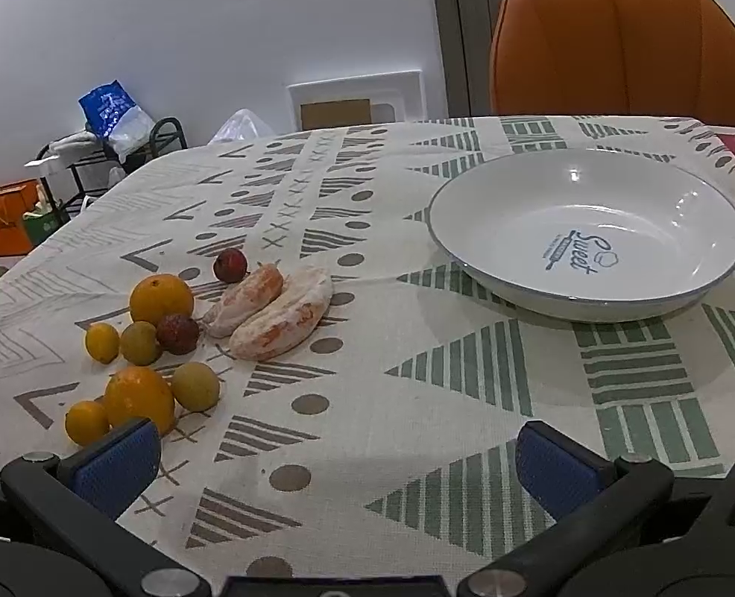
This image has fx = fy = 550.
What's the z-distance of the patterned grey-green tablecloth @ (469, 395) from the camera? Tell me briefly. Estimated at 0.9 feet.
I want to know how far the spot at (386, 39) is from the camera. Tell me briefly. About 5.5 feet from the camera.
What's the length of the vector from the spot at (42, 95) to the patterned grey-green tablecloth @ (469, 395)? Tell me briefly. Around 7.9 feet, point to point.
What's the straight distance from the spot at (433, 425) over to the spot at (386, 39)? Tell me briefly. Straight line: 5.6 feet.
How far back from the lens is the spot at (228, 54)? Tell me briefly. The depth is 5.9 feet.
Tell me how far into the scene the spot at (446, 108) sits, measured from the camera. Tell me briefly. Roughly 5.8 feet.
